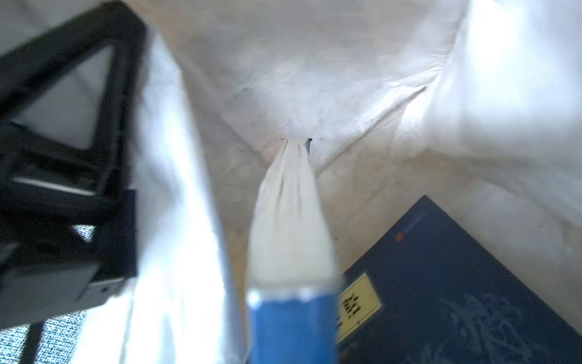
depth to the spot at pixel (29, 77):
8.1 cm.
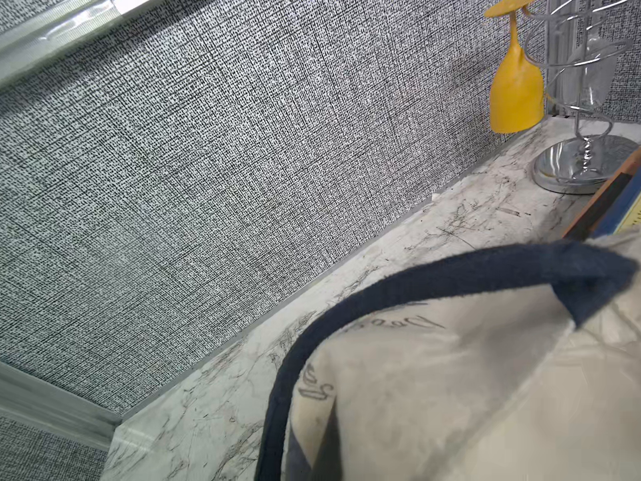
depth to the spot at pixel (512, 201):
46.1 cm.
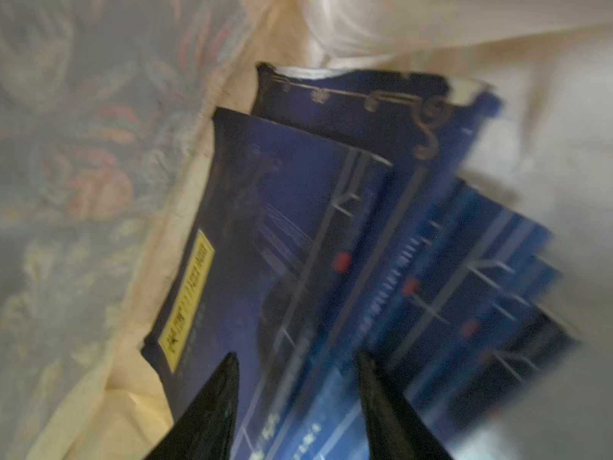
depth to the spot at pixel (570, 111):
8.1 cm.
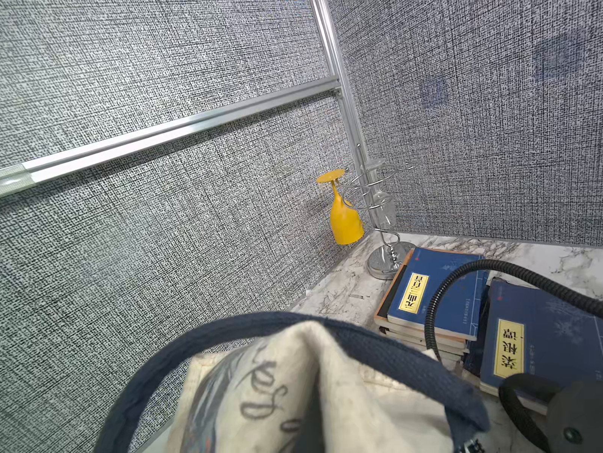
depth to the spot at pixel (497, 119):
53.4 cm.
